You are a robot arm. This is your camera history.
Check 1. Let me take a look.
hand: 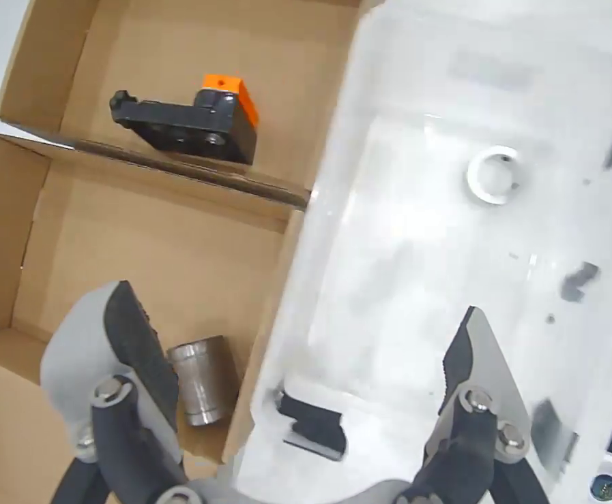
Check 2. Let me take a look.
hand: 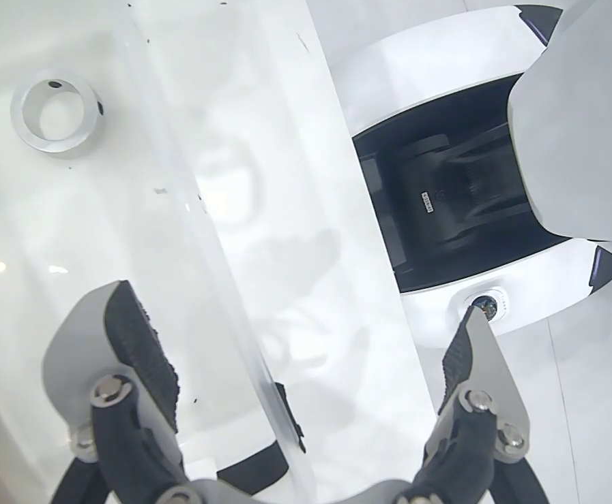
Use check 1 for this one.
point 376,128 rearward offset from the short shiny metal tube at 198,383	5 centimeters
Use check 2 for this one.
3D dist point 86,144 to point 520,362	118 centimeters
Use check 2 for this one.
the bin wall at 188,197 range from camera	22 centimeters
